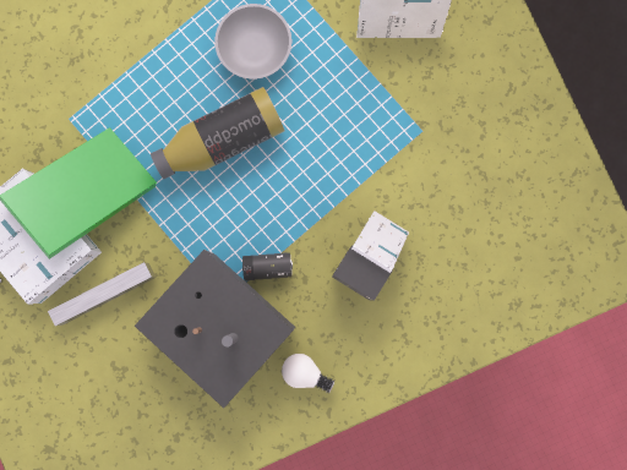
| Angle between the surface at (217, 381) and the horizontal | 0 deg |
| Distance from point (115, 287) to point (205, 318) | 120mm |
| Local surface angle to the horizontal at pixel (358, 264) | 0 deg |
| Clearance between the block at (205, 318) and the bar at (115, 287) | 29mm |
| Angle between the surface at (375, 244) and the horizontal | 58 deg |
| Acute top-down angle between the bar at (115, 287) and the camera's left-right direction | 27 deg |
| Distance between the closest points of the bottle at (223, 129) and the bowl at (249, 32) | 12mm |
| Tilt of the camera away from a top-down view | 5 deg |
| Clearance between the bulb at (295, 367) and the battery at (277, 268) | 79mm |
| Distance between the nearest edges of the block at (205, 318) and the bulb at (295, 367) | 15mm |
